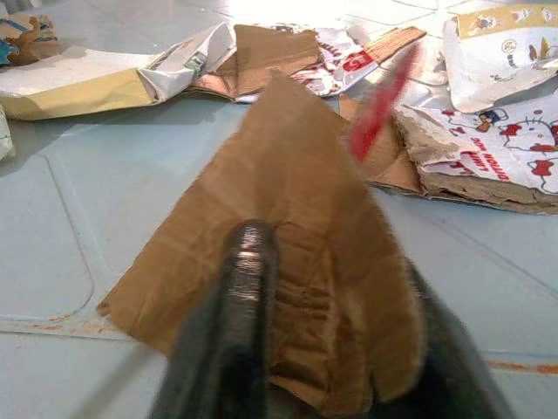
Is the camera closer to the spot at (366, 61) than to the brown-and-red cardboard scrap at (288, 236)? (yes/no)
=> No.
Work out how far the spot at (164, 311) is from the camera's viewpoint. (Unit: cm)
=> It's about 9.6 cm away.
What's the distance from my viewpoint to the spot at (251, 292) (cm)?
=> It's roughly 6.9 cm from the lens.
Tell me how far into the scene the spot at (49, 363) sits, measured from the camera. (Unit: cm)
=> About 9.3 cm.
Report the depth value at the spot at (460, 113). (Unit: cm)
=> The camera is 18.7 cm from the spot at (460, 113).
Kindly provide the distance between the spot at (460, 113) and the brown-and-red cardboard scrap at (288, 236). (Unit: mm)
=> I'd say 136 mm.
